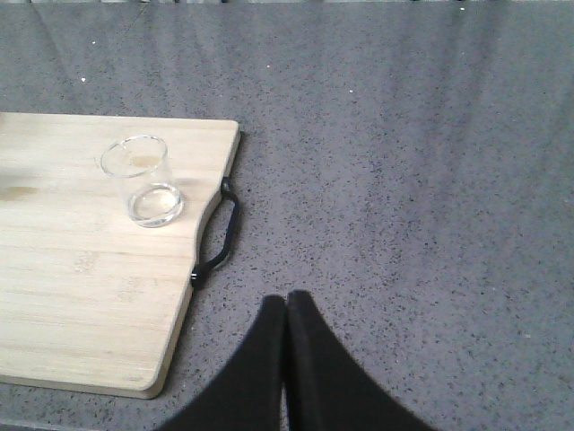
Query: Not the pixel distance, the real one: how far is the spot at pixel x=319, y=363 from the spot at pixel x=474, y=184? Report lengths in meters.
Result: Approx. 0.360 meters.
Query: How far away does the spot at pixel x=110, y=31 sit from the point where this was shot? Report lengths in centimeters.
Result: Approx. 64.5 centimeters.
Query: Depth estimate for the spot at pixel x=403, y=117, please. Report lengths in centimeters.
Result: Approx. 47.3 centimeters.
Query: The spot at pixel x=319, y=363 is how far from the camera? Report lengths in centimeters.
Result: Approx. 7.9 centimeters.
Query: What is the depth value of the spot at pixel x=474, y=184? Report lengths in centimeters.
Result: Approx. 39.8 centimeters.
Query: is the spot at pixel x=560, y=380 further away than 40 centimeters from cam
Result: No.
